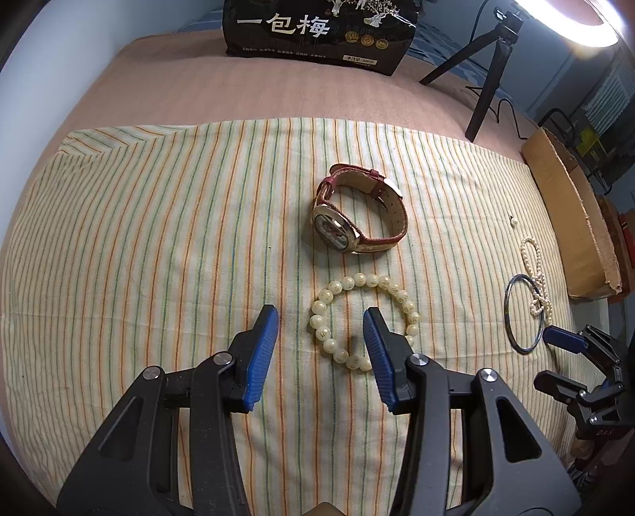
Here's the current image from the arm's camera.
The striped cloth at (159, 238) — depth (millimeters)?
124 mm
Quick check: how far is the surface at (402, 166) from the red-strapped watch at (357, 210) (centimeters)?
6.6 cm
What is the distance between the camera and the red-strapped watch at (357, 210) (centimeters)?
15.9 cm
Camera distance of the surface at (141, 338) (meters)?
0.101 m
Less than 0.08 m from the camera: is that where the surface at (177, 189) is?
Nope
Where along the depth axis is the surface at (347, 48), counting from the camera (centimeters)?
22.7 cm
